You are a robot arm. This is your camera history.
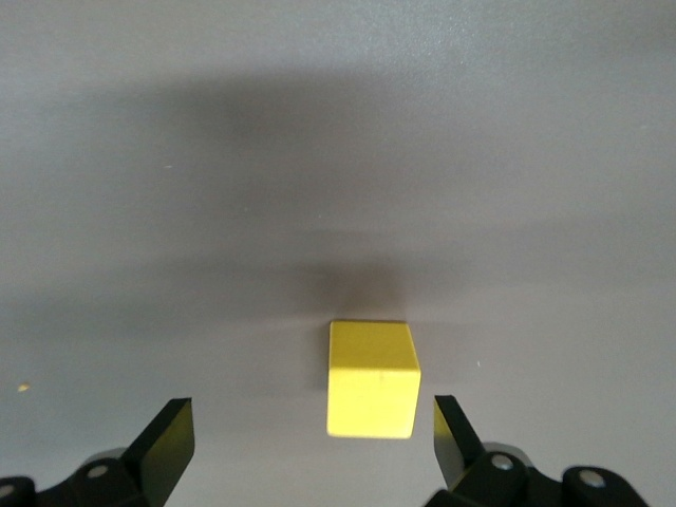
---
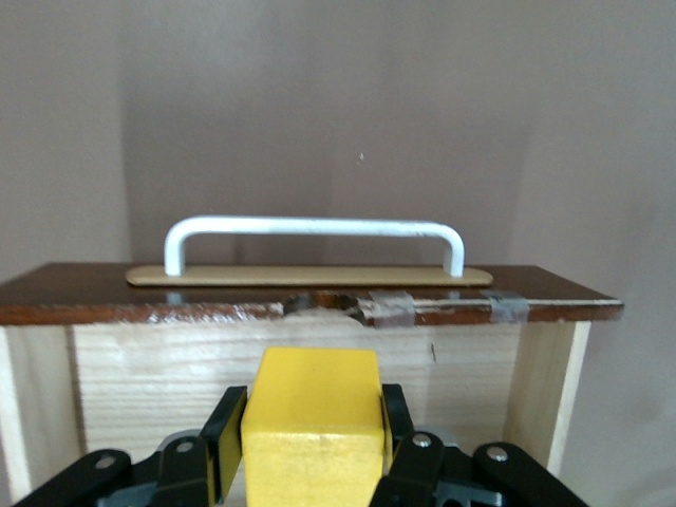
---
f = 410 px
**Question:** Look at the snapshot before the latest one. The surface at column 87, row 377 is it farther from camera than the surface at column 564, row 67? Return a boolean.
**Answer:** true

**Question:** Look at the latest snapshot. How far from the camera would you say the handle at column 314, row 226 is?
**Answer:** around 22 centimeters

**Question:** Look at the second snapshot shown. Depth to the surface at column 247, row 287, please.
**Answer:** around 21 centimeters

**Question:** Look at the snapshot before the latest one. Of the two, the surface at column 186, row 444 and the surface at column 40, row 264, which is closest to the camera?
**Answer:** the surface at column 186, row 444

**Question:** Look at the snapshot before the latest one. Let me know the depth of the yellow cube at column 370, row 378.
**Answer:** around 22 centimeters

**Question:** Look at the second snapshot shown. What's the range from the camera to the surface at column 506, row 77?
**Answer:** around 35 centimeters

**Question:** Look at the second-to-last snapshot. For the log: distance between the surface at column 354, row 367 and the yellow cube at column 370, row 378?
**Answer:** around 1 centimeter

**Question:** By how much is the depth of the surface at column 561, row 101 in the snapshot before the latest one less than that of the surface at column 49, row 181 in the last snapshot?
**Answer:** 12 centimeters

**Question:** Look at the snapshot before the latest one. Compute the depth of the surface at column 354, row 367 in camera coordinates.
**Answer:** around 22 centimeters

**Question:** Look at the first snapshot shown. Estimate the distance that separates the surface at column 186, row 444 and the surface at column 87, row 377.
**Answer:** around 18 centimeters

